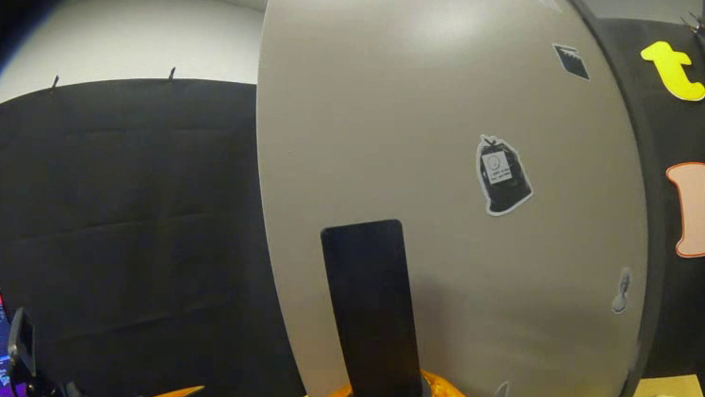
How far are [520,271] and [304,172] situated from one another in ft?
0.415

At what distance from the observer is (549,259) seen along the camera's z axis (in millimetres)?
141

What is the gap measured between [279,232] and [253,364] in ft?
2.162

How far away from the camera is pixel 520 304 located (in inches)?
5.32

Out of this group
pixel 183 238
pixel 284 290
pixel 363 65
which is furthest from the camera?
pixel 183 238

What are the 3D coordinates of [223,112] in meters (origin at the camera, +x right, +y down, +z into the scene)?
(-0.335, -0.262, 0.702)

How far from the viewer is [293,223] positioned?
5.33 inches

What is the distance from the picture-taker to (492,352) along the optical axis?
0.427 feet

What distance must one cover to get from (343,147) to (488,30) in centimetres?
14.8

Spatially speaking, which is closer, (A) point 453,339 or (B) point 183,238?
(A) point 453,339

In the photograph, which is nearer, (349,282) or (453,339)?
(349,282)

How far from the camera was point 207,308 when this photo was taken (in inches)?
22.94

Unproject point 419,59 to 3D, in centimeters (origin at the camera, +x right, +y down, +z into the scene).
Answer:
(3.5, -9.4, 15.5)

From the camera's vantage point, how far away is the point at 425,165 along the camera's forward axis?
14.4 cm

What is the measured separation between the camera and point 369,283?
0.106m

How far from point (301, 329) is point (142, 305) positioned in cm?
59.8

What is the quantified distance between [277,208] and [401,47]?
0.126 metres

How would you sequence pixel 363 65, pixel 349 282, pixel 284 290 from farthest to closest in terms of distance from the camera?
pixel 363 65, pixel 284 290, pixel 349 282

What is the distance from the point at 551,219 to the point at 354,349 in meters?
0.134

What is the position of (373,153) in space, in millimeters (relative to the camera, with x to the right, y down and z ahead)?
(10, -25, 145)

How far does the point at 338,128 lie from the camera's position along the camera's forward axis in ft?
0.482

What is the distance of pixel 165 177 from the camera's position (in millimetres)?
596

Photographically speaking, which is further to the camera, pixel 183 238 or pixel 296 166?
pixel 183 238
